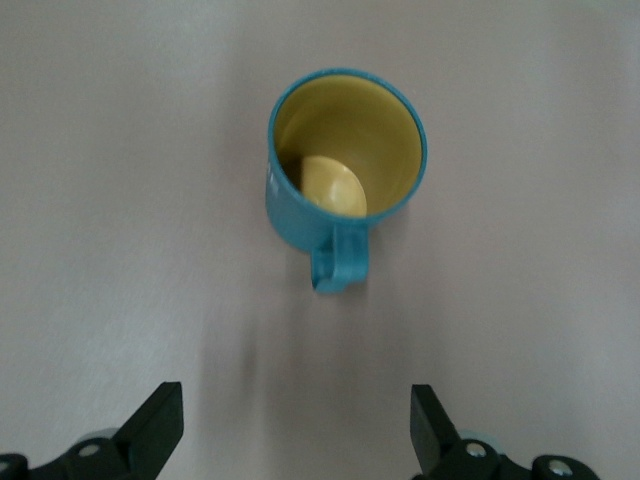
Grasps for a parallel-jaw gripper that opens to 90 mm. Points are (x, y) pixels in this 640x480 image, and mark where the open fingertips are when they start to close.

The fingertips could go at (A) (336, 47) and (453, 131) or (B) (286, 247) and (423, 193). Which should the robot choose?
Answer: B

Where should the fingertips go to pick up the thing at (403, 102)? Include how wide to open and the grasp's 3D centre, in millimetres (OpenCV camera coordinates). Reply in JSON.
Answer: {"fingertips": [[262, 133], [401, 217]], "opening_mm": 90, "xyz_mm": [5, -38, 216]}

